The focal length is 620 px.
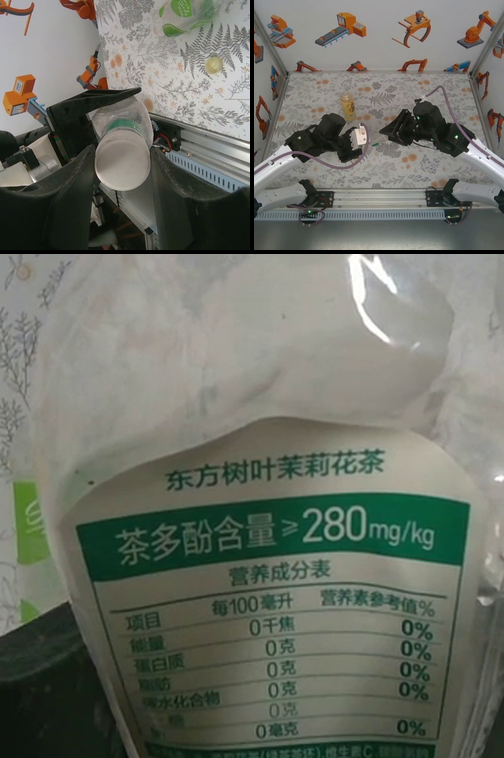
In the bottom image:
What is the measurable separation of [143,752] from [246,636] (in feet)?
0.088

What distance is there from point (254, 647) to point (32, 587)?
0.262 metres

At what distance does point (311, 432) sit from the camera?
59 mm

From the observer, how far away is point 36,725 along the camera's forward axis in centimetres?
6.8

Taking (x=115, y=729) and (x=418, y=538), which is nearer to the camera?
(x=418, y=538)

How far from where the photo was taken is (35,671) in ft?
0.235

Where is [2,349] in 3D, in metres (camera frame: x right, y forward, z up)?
(-0.143, 0.358, 0.091)

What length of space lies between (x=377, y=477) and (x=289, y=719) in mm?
34

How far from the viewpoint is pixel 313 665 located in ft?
0.237

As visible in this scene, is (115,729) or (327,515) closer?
(327,515)

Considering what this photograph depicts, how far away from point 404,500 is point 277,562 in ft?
0.049

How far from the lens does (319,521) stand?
6.3cm

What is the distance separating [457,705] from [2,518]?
13.52 inches

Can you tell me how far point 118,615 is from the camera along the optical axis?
0.069 m

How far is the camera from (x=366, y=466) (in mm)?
60

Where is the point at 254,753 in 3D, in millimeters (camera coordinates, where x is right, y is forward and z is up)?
(1, 80, -31)

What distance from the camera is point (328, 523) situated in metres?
0.063

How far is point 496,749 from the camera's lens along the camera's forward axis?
80mm

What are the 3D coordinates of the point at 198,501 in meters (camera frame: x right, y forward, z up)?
(-0.005, 0.062, 0.001)

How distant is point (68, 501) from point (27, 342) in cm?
32.4
